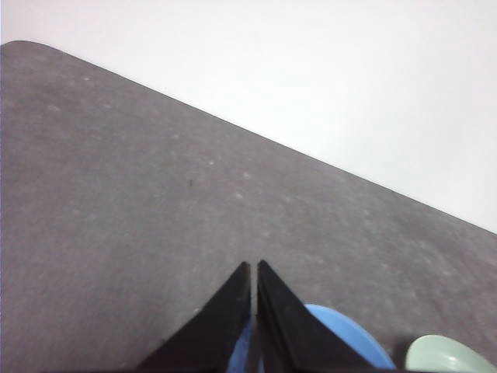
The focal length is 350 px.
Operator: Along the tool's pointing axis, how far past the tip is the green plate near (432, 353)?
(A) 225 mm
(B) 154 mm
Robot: (A) 225 mm
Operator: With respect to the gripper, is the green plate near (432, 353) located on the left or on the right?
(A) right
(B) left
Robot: (A) right
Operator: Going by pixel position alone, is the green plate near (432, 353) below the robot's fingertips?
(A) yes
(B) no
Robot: (A) yes
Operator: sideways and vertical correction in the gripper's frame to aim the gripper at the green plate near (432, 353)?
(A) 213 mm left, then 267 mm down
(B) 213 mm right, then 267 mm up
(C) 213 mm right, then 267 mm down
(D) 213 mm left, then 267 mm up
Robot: (C) 213 mm right, then 267 mm down
